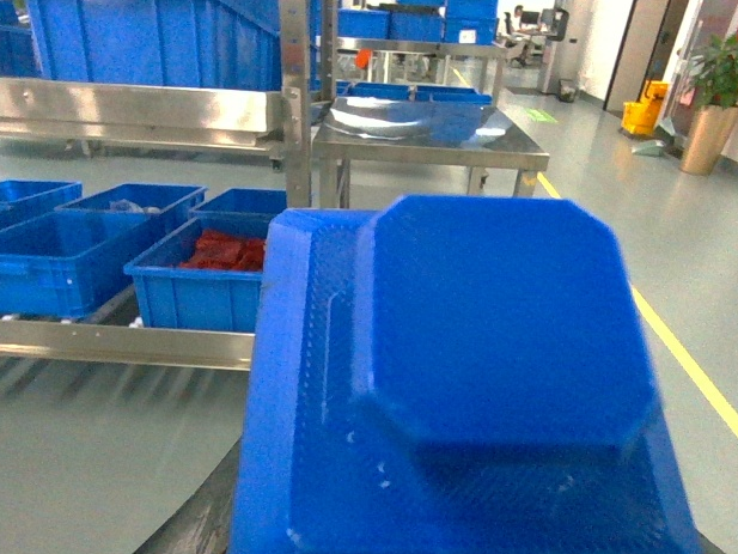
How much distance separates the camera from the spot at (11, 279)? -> Around 1.163 meters
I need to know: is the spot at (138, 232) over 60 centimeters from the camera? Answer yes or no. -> Yes
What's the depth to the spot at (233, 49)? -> Around 0.945 meters
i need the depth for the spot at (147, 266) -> Around 1.197 meters
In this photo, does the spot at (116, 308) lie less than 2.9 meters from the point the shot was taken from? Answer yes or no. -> Yes
